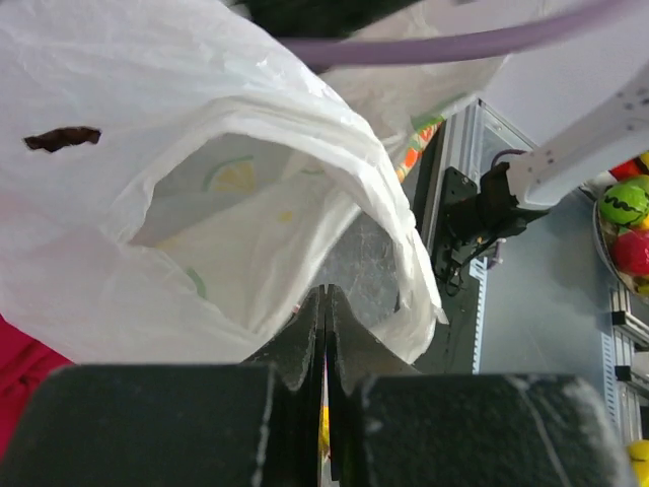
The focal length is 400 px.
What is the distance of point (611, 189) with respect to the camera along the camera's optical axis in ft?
2.595

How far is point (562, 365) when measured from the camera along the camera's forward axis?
0.679m

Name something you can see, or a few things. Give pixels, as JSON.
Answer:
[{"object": "plastic bag", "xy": [204, 123]}]

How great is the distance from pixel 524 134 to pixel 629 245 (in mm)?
291

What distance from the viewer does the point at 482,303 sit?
24.00 inches

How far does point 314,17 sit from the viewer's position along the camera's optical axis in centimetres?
21.4

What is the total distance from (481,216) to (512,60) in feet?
1.099

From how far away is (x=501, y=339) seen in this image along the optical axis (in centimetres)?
61.6

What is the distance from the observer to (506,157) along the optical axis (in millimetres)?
763

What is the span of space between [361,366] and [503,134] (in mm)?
820

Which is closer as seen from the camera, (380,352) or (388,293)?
(380,352)

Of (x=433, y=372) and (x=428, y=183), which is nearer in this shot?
(x=433, y=372)

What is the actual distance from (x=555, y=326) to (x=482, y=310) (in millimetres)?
198

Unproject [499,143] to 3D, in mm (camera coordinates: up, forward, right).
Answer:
(197, 768, 329)

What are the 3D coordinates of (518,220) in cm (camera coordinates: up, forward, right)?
(3.1, 51.0, 24.3)

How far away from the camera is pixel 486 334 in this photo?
60.0 cm

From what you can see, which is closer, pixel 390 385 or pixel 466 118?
pixel 390 385

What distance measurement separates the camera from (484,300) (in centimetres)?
61.6
